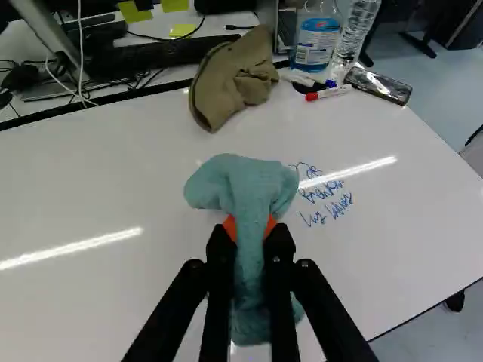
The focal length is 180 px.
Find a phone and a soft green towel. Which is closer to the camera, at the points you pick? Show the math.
Phone: at (389, 90), depth: about 44.4 cm
Soft green towel: at (252, 188), depth: about 13.9 cm
Compare the depths: 13.9 < 44.4
Closer: soft green towel
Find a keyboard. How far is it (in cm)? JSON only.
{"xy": [115, 63], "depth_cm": 45.3}
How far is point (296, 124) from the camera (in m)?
0.41
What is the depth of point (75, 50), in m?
0.42
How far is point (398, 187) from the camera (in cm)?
32.6
